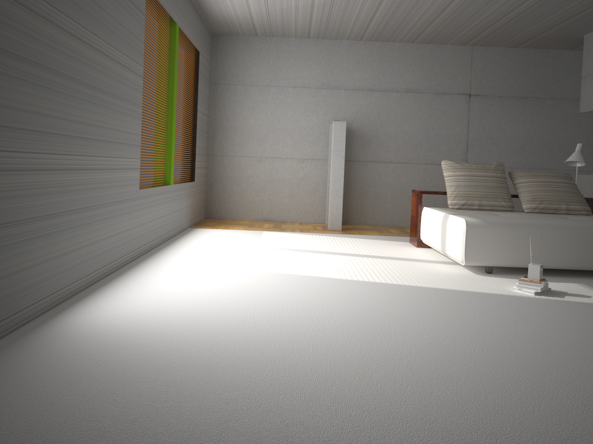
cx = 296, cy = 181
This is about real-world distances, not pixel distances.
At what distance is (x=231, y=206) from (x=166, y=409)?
687 cm

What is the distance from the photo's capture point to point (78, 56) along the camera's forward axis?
340 cm

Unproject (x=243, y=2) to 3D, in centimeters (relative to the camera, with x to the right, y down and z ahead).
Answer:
(-72, -242, 693)

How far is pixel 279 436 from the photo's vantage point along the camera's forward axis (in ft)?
5.88

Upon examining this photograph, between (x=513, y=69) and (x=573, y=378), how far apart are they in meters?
7.36

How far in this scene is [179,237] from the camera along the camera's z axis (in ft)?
21.0

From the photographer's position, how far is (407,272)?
483cm

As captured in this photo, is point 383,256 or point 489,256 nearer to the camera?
point 489,256

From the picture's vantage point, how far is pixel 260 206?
8780mm

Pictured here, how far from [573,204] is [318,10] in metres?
4.12

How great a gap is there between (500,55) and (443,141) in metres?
1.76

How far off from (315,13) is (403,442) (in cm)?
639

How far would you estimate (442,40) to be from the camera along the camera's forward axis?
8.48 m

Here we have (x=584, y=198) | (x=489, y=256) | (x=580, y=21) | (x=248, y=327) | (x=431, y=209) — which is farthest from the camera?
(x=580, y=21)

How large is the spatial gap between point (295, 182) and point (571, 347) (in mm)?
6190

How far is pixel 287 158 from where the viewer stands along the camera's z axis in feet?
28.7

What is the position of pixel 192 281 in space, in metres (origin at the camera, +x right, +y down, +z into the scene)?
(-0.83, 0.80, 4.08)

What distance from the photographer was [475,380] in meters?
2.35

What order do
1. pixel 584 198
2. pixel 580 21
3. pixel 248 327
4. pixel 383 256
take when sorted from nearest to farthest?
1. pixel 248 327
2. pixel 383 256
3. pixel 584 198
4. pixel 580 21

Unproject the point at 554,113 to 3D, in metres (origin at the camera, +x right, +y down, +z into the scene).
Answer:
(4.43, -1.17, 8.78)

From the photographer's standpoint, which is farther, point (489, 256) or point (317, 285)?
point (489, 256)

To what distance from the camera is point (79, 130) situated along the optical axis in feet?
11.3

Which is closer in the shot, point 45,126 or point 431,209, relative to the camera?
point 45,126
